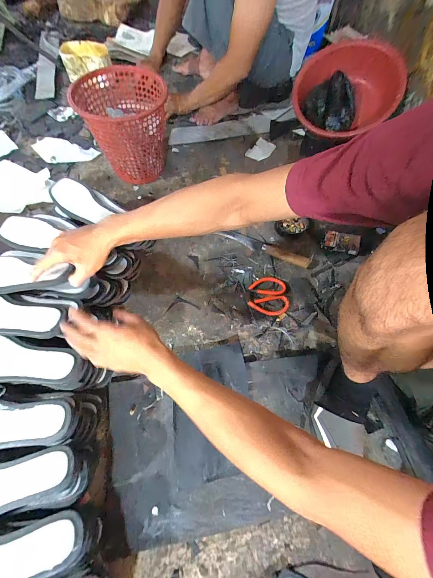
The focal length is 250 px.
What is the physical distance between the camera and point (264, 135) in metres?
0.956

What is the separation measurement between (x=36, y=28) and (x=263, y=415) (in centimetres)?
217.5

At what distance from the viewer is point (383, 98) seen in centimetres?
83.1

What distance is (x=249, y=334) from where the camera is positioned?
0.628 meters

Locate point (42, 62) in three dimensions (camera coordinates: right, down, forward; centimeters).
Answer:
(-83.6, -108.9, 118.1)

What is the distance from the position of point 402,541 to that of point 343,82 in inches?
45.12

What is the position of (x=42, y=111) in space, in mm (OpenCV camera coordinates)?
(-705, -720, 994)

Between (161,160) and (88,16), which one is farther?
(88,16)

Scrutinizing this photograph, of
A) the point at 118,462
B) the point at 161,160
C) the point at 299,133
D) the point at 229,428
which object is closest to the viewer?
the point at 229,428

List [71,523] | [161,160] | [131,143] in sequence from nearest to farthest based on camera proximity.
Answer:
[71,523] → [131,143] → [161,160]

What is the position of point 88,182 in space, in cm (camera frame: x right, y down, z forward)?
(-44.8, -37.3, 85.8)

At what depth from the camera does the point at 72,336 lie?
38.5cm

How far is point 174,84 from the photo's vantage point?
115.7 centimetres

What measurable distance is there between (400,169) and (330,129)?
75.6 centimetres

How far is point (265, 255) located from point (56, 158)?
0.831m

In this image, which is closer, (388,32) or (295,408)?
(295,408)

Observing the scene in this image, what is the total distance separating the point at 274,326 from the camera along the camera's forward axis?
637 mm

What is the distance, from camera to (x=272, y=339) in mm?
626

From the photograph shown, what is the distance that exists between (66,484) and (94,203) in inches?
22.16

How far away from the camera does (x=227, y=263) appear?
71.3 centimetres

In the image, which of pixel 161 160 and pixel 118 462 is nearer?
pixel 118 462

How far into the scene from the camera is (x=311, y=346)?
61.7cm

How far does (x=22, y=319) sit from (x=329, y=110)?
1.066m
